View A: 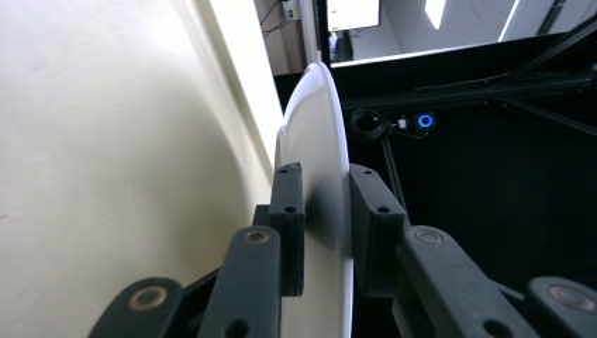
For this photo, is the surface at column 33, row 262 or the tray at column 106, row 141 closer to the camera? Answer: surface at column 33, row 262
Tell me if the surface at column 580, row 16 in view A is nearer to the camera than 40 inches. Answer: No.
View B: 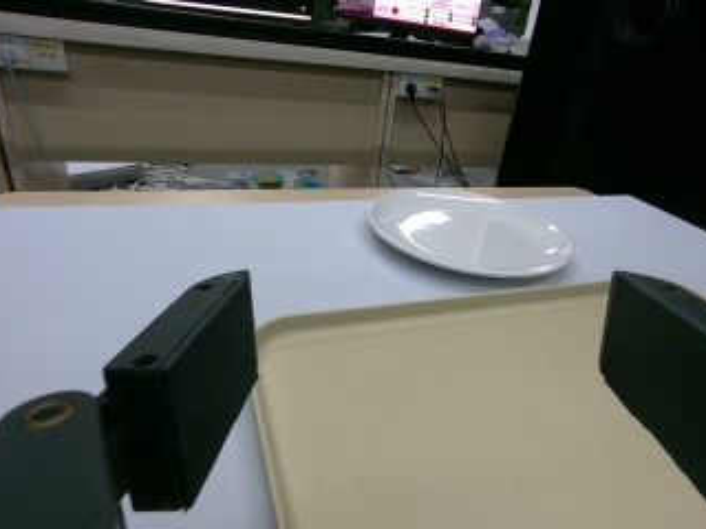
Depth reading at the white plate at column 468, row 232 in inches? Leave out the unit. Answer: 19.1
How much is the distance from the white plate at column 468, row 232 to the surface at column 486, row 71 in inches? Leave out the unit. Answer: 55.2
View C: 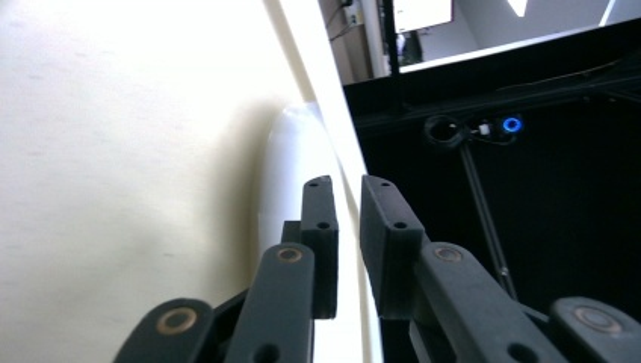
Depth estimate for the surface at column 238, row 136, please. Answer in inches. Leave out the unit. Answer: 5.9
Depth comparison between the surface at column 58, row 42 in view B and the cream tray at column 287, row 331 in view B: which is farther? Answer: surface at column 58, row 42 in view B
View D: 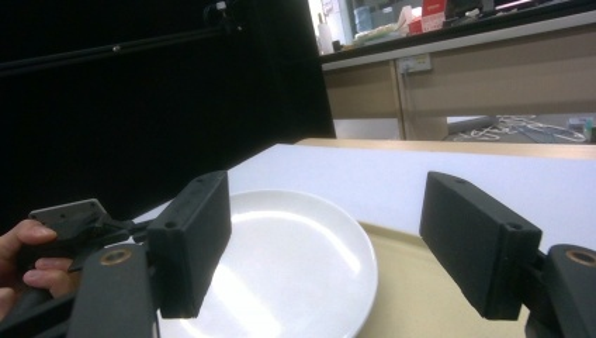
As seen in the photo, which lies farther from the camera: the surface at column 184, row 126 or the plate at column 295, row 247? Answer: surface at column 184, row 126
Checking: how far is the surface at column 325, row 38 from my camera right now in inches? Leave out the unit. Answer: 82.1
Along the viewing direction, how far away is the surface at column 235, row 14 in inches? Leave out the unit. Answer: 44.2
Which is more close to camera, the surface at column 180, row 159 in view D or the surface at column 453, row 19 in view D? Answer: surface at column 180, row 159 in view D
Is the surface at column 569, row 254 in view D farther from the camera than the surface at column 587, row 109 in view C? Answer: No.
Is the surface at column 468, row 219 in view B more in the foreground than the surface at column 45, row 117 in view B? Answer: Yes.
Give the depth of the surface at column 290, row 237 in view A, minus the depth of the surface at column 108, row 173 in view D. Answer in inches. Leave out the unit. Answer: -31.0
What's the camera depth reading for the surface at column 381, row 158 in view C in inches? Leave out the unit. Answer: 57.4
